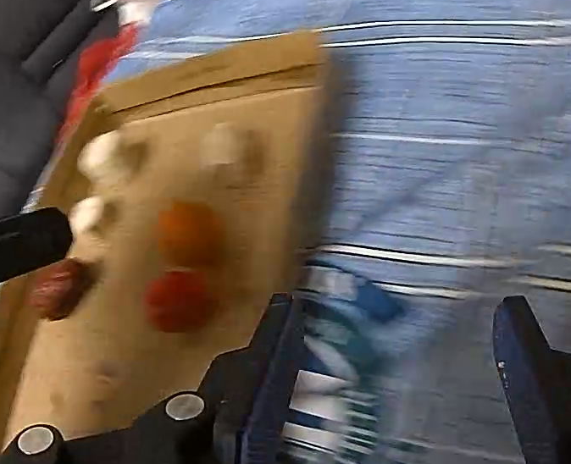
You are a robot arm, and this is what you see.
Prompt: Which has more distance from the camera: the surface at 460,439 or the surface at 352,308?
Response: the surface at 352,308

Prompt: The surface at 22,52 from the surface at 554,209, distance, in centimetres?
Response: ~112.4 cm

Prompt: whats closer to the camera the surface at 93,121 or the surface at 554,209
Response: the surface at 554,209

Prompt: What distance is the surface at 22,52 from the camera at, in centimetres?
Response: ~99.3 cm

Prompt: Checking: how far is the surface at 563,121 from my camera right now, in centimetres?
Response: ~21.2 cm

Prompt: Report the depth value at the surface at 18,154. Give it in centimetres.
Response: ~103.0 cm

